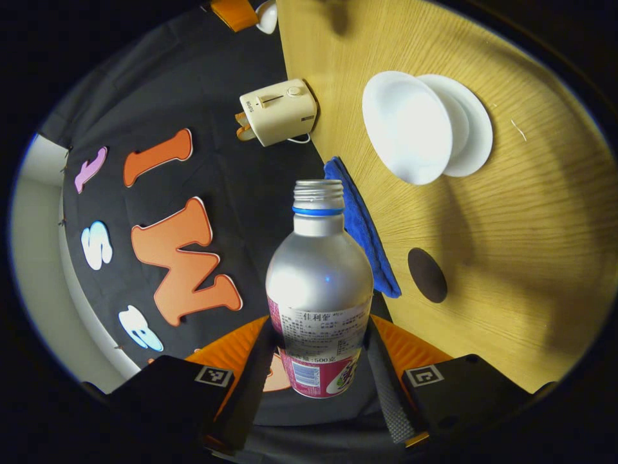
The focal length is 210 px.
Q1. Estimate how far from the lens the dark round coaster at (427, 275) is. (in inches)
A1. 9.2in

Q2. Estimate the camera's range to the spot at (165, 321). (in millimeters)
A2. 448mm

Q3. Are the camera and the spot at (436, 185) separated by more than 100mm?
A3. Yep

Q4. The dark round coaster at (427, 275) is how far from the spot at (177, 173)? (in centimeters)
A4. 66.0cm

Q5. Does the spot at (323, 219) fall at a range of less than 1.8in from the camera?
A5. Nope

